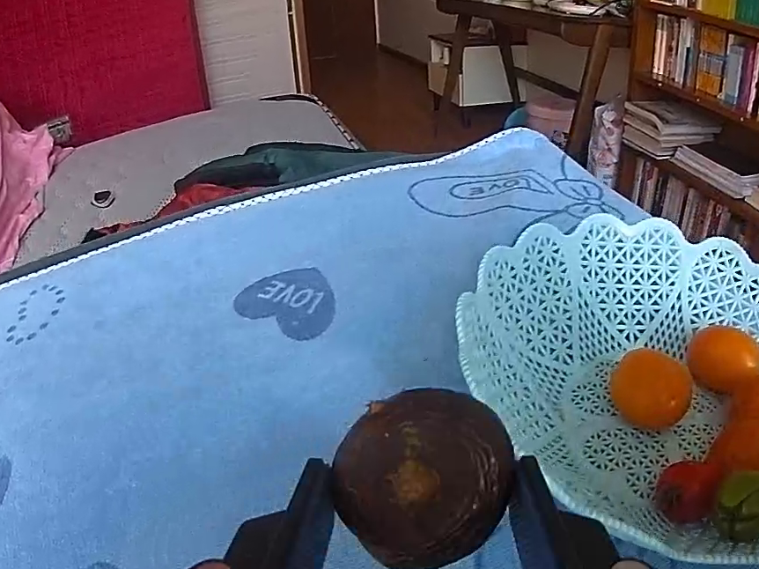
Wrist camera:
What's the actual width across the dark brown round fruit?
approximately 3.8 cm
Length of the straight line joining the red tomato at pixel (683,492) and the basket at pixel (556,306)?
approximately 12.8 cm
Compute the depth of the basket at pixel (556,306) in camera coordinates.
approximately 28.8 cm
